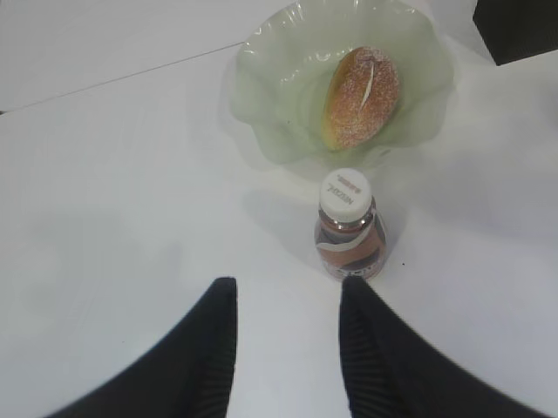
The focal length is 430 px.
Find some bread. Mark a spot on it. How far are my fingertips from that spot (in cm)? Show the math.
Where the fingertips would meet: pixel (288, 307), depth: about 12.0 cm
Bread: pixel (363, 93), depth: about 40.2 cm
Forward = object depth - fingertip depth = 40.2 - 12.0 = 28.2 cm
Right of the fingertips: about 7.6 cm
Down from the fingertips: about -12.7 cm
Total distance = sqrt(forward^2 + right^2 + down^2) = sqrt(28.2^2 + 7.6^2 + (-12.7)^2) = 31.8 cm
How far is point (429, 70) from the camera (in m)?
0.42
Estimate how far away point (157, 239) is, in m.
0.45
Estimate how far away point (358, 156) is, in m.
0.44
